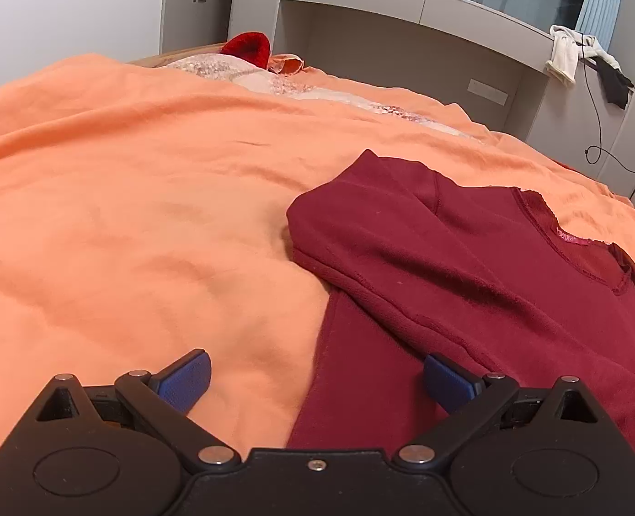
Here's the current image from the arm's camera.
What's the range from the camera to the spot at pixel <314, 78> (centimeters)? About 94.4 centimeters
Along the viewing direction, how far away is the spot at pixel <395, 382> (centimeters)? About 14.0 centimeters
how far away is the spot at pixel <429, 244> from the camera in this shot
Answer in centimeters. About 22.5 centimeters
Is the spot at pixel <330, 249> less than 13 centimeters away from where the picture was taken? No
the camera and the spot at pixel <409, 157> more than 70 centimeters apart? No
